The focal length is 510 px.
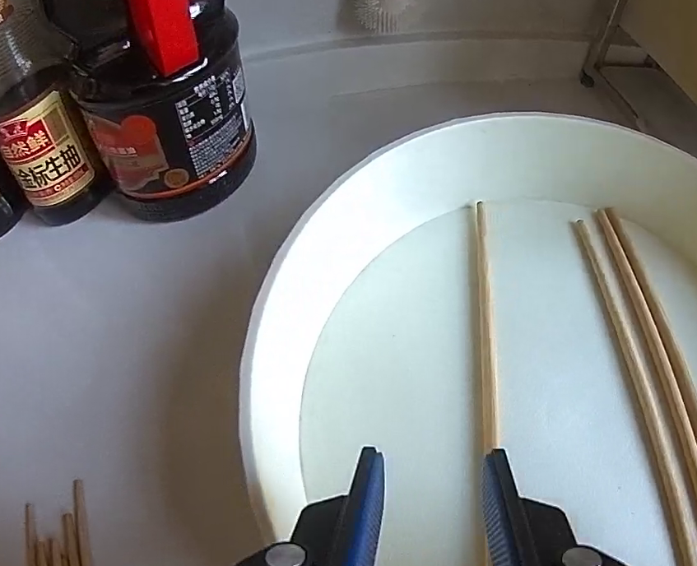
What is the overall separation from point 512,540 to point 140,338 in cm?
23.9

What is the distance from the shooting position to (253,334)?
171 millimetres

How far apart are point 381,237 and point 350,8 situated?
7.54 inches

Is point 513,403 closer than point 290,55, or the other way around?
point 513,403

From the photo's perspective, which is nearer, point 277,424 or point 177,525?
point 277,424

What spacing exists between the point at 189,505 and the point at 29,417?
0.116 m

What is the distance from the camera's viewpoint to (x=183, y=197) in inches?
11.55

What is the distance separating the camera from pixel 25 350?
26.4cm

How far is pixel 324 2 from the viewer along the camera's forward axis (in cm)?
31.9

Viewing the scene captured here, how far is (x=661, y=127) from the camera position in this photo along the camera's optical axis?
0.324 metres

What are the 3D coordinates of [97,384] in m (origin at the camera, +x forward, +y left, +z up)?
(0.251, 0.141, -0.052)

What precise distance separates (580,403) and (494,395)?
0.043m

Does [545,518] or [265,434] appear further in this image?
[265,434]

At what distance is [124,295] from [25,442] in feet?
0.346

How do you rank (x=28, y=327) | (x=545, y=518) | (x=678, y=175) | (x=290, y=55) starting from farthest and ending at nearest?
(x=290, y=55) > (x=28, y=327) > (x=678, y=175) > (x=545, y=518)

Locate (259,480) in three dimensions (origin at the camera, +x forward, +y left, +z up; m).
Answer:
(0.144, 0.029, -0.059)

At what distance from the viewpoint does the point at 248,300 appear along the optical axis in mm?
277

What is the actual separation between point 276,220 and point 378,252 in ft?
0.268

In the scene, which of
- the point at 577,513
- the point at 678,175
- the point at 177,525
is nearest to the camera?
the point at 577,513

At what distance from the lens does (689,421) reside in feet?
0.650

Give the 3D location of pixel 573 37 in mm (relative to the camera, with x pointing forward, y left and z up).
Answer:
(364, -182, 217)

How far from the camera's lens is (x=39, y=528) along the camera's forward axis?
0.207 m

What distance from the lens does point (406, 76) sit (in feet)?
1.223
